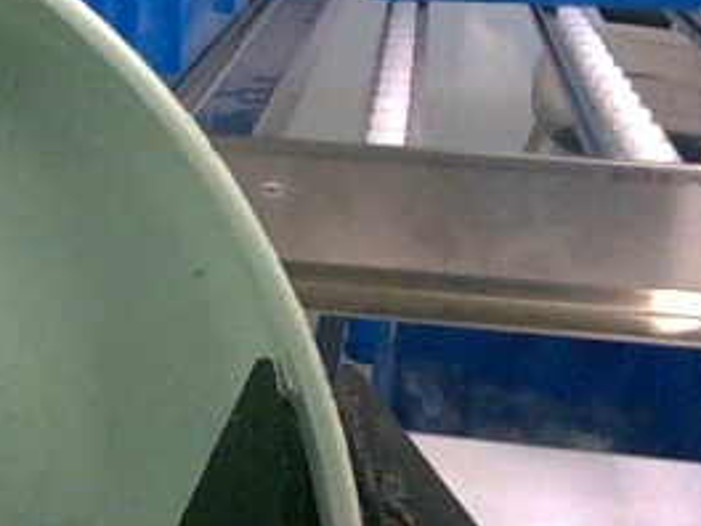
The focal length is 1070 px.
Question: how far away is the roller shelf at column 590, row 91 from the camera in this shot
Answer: 79.2 cm

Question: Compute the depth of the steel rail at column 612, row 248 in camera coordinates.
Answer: 57.4 cm

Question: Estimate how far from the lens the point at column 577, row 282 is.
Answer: 58.5 cm

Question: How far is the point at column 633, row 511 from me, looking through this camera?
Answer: 62.4 cm

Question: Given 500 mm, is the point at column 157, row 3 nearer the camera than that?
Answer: no

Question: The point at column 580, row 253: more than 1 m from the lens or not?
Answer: no

